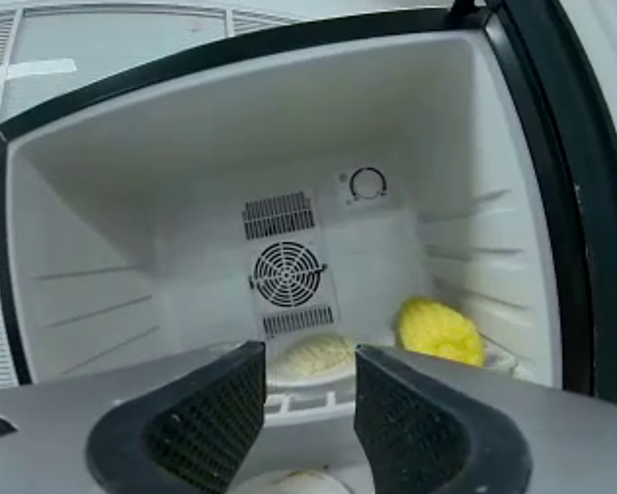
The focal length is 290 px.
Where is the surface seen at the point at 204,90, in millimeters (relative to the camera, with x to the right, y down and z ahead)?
(-68, -99, 167)

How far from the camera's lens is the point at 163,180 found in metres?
0.315

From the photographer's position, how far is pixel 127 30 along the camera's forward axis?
1019 millimetres

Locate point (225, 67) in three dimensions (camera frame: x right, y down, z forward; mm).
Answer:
(-51, -108, 155)

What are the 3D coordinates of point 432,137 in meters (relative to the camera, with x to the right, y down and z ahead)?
(0.114, -0.098, 0.245)

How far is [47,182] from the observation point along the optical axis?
20.2 cm

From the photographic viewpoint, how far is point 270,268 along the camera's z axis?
14.08 inches

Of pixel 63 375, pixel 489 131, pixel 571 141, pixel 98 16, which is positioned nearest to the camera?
pixel 571 141

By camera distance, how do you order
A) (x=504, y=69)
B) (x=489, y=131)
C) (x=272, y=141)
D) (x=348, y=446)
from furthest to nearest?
(x=348, y=446)
(x=272, y=141)
(x=489, y=131)
(x=504, y=69)

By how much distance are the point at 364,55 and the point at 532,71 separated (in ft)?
0.324

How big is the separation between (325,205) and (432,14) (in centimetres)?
24.0

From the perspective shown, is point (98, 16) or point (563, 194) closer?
point (563, 194)

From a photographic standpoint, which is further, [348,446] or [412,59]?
[348,446]

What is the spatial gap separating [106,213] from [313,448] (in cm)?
37.2

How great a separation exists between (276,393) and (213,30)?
1613 mm

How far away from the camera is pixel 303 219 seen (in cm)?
36.0

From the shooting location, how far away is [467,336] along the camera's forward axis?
17.8cm

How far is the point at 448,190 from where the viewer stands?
9.72 inches

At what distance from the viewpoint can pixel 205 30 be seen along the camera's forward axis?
118.8 cm

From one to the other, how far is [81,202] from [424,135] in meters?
0.340

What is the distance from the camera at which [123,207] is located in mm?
308

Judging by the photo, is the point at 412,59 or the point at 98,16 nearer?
the point at 412,59

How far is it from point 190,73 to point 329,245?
0.820 ft
